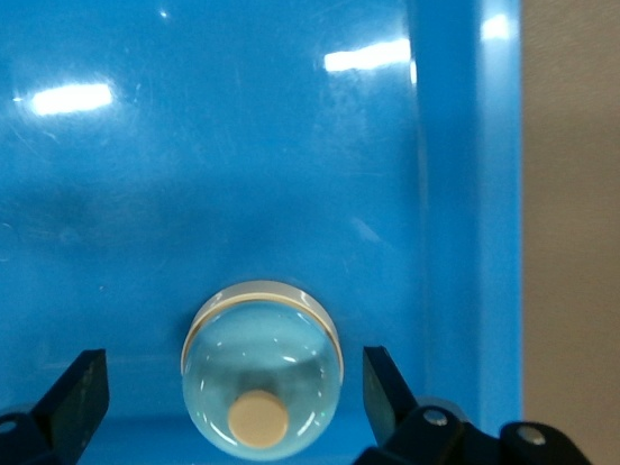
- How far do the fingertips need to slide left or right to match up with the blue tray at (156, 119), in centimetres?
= 3 to the left
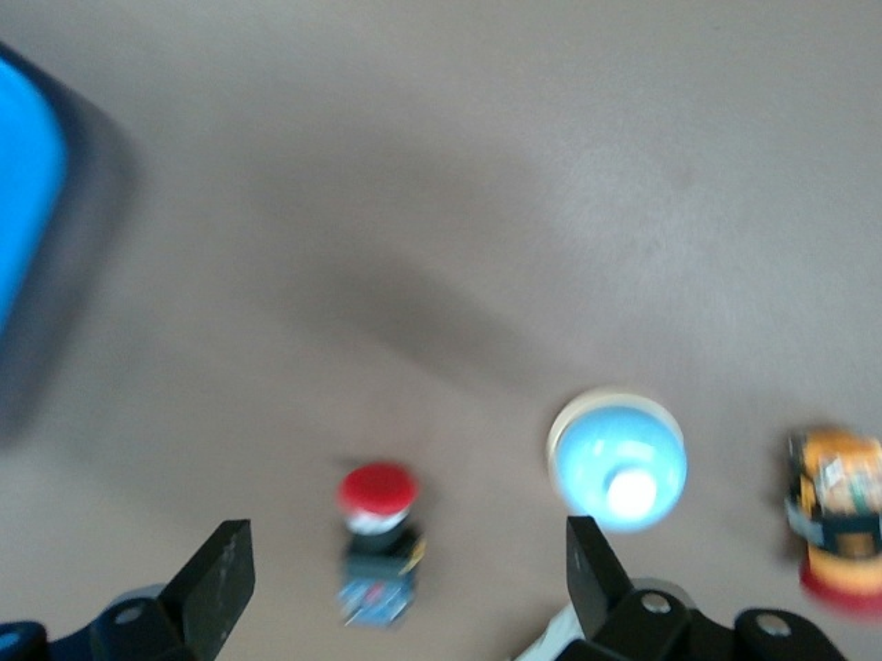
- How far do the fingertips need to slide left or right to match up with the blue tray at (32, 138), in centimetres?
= 16 to the left
